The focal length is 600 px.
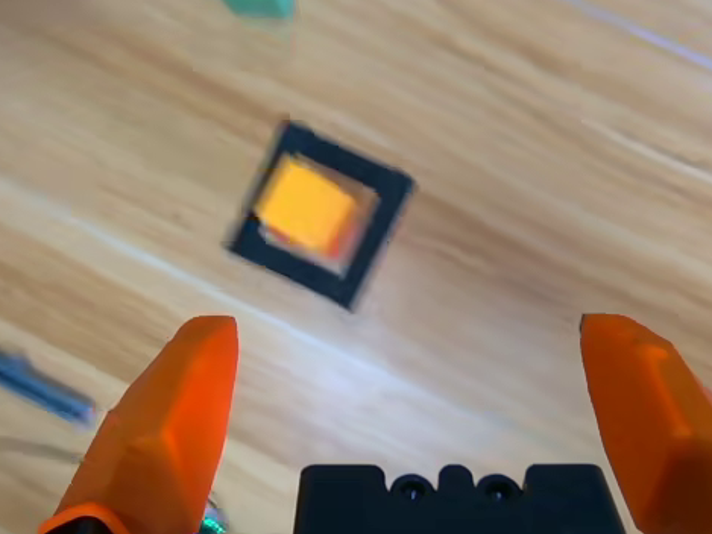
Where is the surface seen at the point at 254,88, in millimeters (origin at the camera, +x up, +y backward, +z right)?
(123, -424, -70)

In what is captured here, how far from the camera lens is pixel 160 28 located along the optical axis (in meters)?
0.432

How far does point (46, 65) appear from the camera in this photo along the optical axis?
1.449 ft

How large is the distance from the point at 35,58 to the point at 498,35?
1.073 feet

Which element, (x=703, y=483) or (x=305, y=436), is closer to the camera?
(x=703, y=483)

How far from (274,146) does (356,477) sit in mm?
361

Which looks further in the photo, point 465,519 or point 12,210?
point 12,210

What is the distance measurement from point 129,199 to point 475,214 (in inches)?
9.61

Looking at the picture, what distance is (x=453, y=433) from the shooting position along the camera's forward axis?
40.6 cm

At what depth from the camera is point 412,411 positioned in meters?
0.409

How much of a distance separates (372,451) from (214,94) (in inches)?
10.75

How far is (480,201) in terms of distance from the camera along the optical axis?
0.405 m

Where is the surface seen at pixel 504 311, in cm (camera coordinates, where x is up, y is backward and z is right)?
(-3.1, -40.3, 10.2)

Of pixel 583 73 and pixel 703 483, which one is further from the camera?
pixel 583 73

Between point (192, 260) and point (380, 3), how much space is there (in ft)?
0.721

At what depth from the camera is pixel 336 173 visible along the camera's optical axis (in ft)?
1.368

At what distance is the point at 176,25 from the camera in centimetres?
43.1

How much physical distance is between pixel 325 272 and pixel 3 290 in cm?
23.7

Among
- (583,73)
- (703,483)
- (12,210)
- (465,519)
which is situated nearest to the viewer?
(465,519)

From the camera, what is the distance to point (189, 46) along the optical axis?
430 millimetres

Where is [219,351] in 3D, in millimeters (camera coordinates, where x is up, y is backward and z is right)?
(-18, -128, -29)

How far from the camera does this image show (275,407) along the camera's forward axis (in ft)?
1.377

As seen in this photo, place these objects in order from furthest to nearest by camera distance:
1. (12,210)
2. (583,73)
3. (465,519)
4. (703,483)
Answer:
(12,210)
(583,73)
(703,483)
(465,519)
